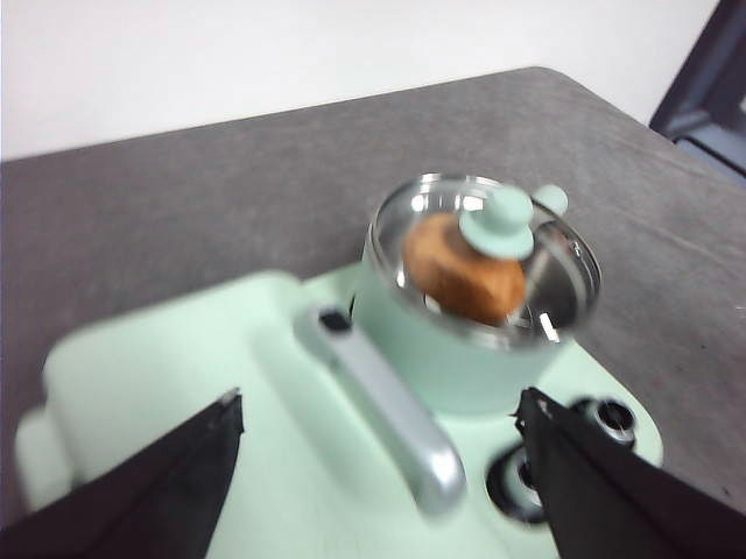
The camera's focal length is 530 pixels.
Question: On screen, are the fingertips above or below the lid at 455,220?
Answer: below

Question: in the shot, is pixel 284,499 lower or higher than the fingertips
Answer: lower

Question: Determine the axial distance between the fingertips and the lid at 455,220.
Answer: about 25.1 centimetres

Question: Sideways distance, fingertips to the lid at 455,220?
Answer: 5.0 centimetres right

